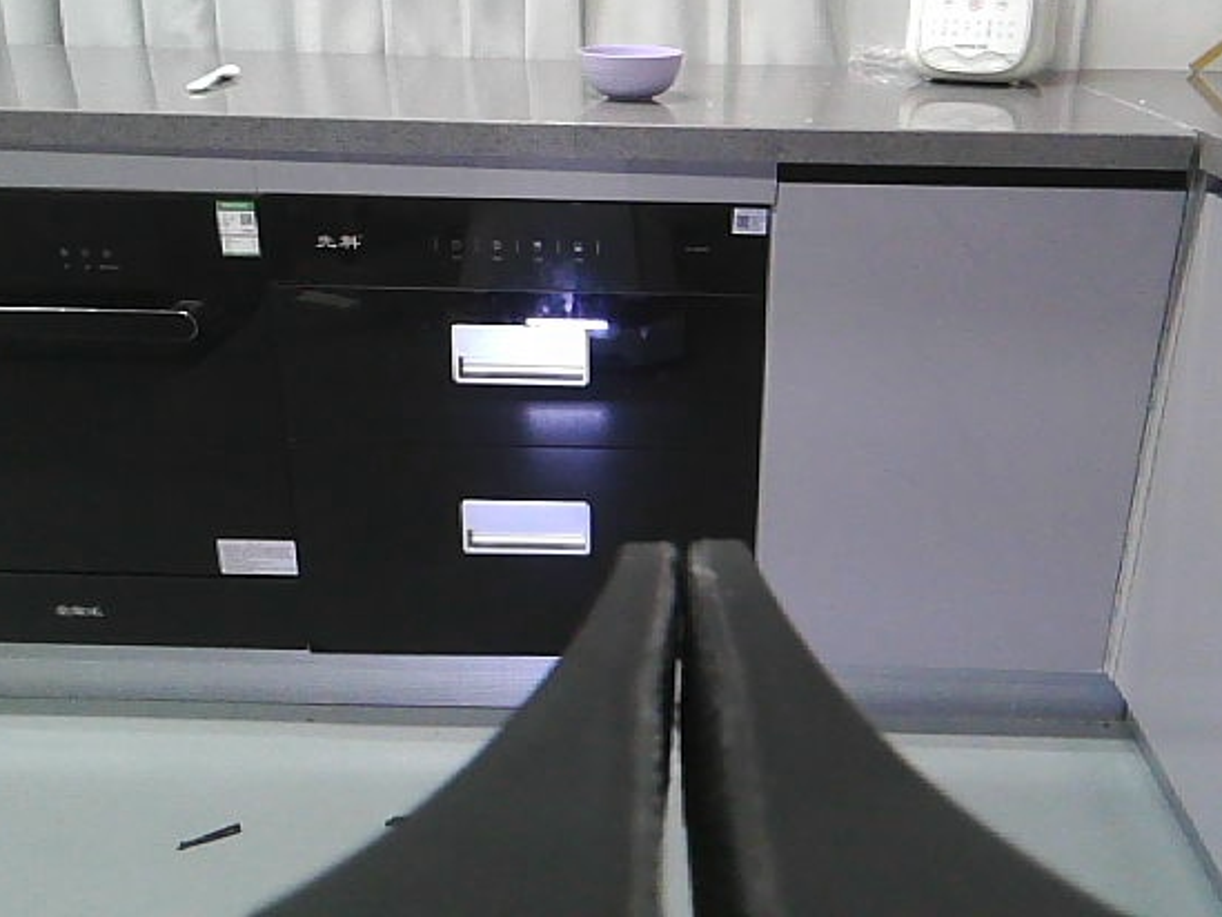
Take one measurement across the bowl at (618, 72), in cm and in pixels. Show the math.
Actual size ≈ 11.3 cm
Edge pixels: (584, 72), (677, 72)
Size in the image = 677 − 584 = 93 px
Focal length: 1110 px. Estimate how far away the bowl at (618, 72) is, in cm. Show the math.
Distance from the camera = focal length × actual size ÷ size in the image = 1110 × 11.3 ÷ 93 = 134.9 cm
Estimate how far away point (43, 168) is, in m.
1.246
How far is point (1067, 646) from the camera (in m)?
1.455
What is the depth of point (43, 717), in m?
1.514
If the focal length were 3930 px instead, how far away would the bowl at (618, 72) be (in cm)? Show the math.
Distance from the camera = focal length × actual size ÷ size in the image = 3930 × 11.3 ÷ 93 = 477.5 cm
